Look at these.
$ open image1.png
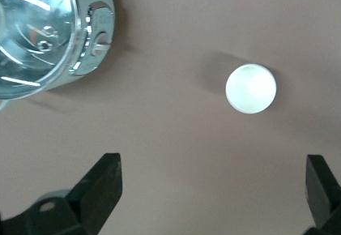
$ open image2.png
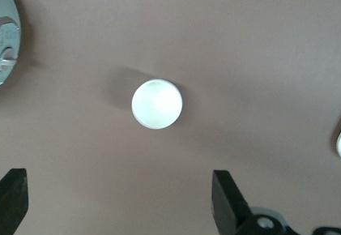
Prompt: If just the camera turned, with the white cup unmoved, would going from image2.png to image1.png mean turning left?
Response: yes

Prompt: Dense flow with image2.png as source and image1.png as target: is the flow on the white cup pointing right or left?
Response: right

